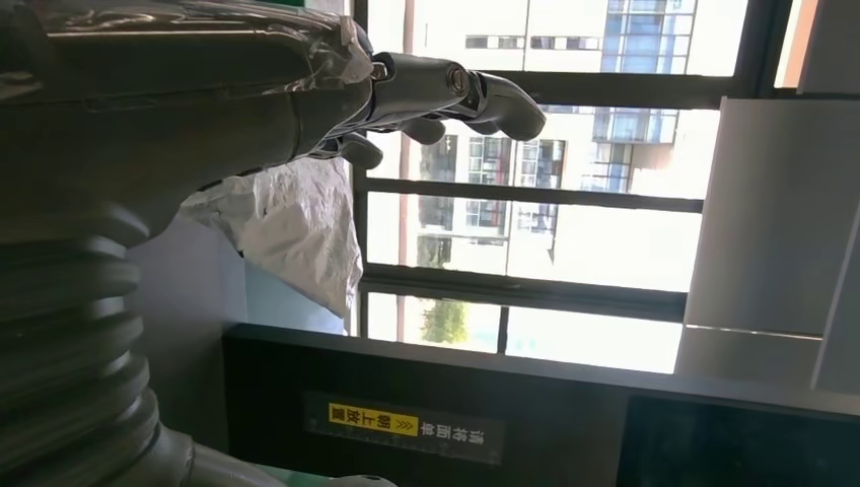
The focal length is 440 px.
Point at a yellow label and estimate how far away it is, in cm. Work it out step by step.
Position in the image: (374, 420)
Edges: (329, 412), (418, 427)
Size in pixels = sqrt((418 - 329)^2 + (427 - 412)^2) = 90 px
Actual size: about 8.6 cm
Depth = focal length * actual size / size in pixels = 440 * 8.6 / 90 = 42.0 cm
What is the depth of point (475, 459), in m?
0.395
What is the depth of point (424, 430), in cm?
40.0
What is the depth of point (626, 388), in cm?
35.6
